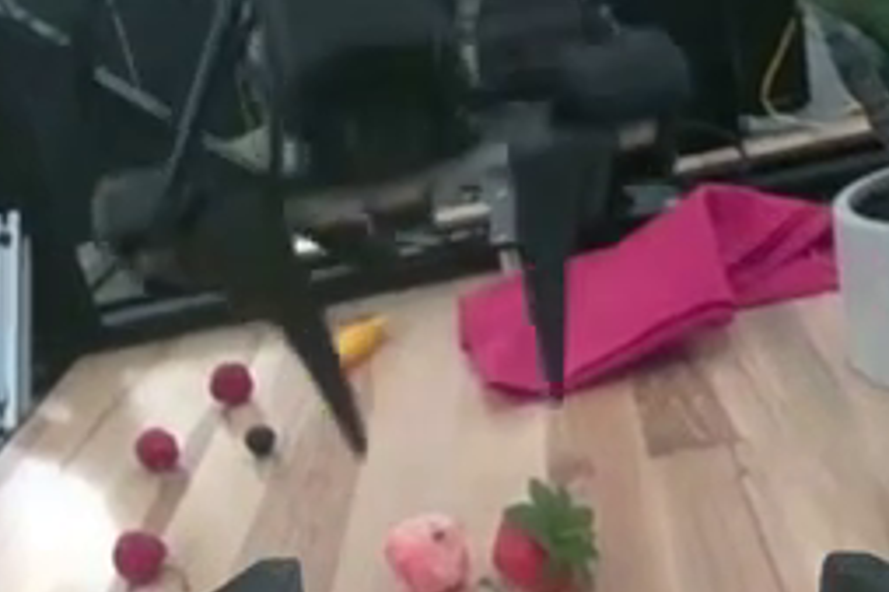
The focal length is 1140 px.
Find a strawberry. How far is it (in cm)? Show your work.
Location: (547, 541)
Opposite edges: (532, 589), (565, 489)
Apparent span = √((565 − 532)² + (589 − 489)²) = 105 px
Actual span ≈ 3.7 cm
Depth = focal length × actual span ÷ apparent span = 1140 × 3.7 ÷ 105 = 40.2 cm
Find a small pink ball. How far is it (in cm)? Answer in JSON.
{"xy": [425, 548], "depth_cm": 41.5}
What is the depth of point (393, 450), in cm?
54.6
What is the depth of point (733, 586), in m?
0.389
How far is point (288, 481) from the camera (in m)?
0.540
